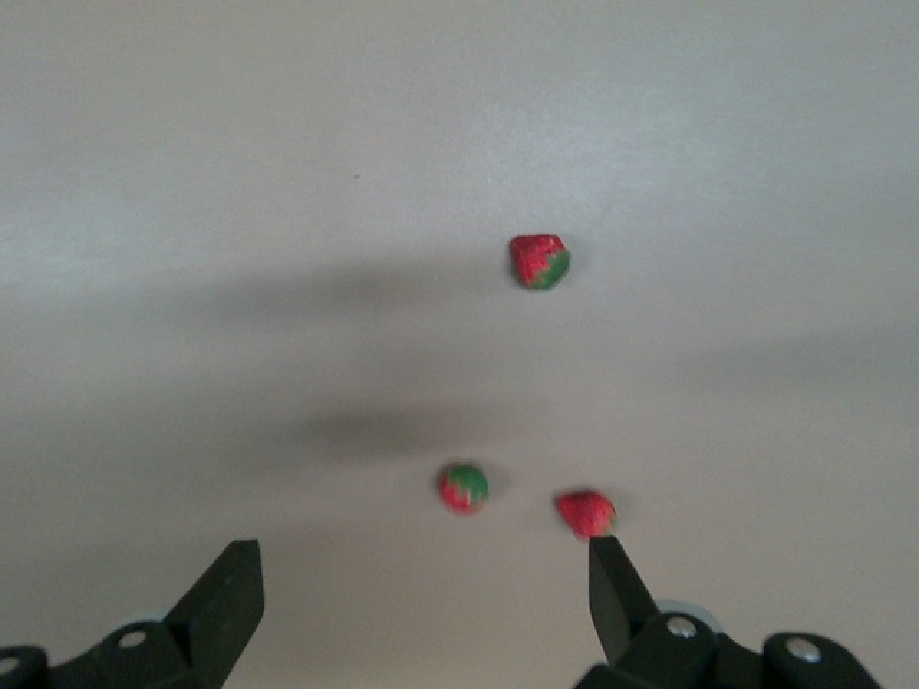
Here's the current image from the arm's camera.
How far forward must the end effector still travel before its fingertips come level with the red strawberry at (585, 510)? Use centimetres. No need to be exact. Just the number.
19
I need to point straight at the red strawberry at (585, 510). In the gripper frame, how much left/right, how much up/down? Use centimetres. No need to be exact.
right: 9, down: 7
